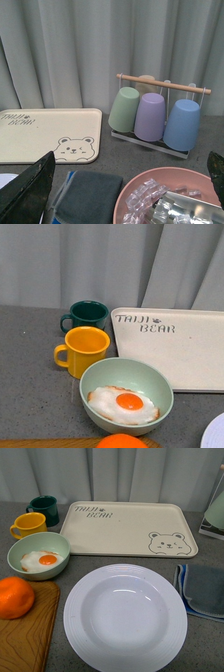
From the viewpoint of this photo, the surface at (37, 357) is 534 mm away.
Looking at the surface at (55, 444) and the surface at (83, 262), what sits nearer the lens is the surface at (55, 444).
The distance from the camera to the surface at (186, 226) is 595 mm.
